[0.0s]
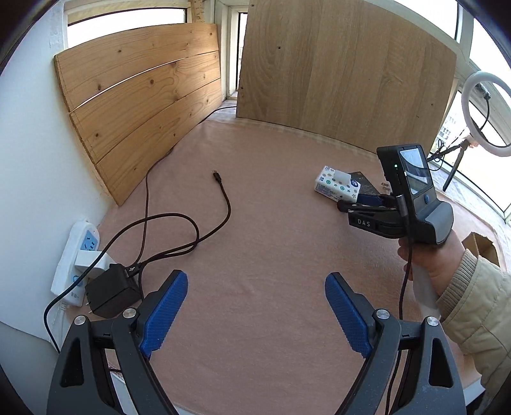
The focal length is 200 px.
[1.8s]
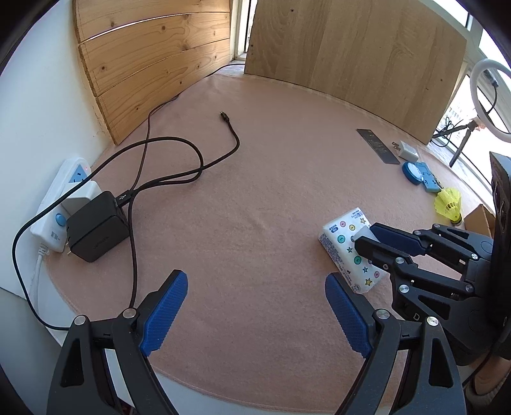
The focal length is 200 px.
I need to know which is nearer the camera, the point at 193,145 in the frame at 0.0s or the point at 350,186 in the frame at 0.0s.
point at 350,186 in the frame at 0.0s
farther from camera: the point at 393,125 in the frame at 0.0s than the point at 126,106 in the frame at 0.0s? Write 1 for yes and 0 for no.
1
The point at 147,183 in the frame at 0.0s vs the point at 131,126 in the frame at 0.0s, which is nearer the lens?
point at 131,126 in the frame at 0.0s
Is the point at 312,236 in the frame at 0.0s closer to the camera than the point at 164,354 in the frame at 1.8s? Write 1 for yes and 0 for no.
0
